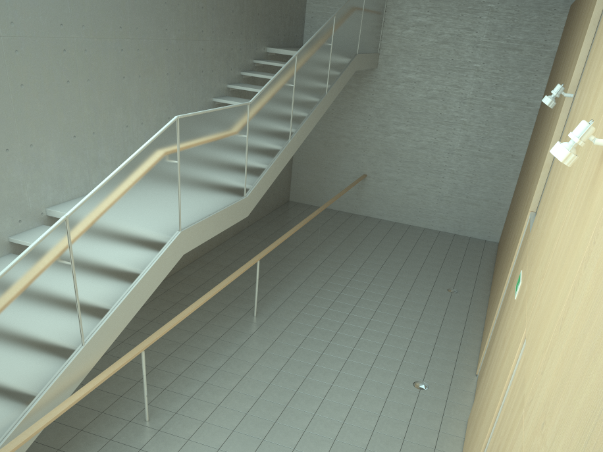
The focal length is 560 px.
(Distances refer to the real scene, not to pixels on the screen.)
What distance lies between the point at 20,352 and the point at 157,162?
206cm

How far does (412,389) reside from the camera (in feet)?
20.7

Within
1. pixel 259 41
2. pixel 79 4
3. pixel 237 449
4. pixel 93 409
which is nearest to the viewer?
pixel 237 449

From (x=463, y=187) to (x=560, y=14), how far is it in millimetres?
3131

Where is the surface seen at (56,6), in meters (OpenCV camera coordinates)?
(-2.29, -1.95, 6.06)

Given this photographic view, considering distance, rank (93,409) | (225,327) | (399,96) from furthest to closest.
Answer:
(399,96) > (225,327) > (93,409)

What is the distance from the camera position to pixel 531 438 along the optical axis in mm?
2122

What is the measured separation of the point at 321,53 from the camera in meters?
8.84

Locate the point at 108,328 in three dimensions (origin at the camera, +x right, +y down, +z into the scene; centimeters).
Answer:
(-162, 84, 466)

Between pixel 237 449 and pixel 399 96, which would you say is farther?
pixel 399 96

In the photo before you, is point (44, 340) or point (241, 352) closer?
point (44, 340)

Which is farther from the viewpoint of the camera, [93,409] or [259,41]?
[259,41]

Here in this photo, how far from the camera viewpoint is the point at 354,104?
41.0 ft

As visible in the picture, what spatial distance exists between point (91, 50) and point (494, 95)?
302 inches

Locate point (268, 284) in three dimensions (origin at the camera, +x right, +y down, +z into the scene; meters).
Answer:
(-0.51, 0.89, 8.81)

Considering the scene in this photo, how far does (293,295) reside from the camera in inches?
335

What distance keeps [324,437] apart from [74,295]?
2.69m

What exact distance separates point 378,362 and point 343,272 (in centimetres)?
291

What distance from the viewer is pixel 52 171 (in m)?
6.15

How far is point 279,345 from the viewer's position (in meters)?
7.00

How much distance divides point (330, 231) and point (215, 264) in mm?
3065

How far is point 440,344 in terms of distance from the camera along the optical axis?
24.5ft

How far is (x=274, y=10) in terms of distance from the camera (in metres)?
11.0
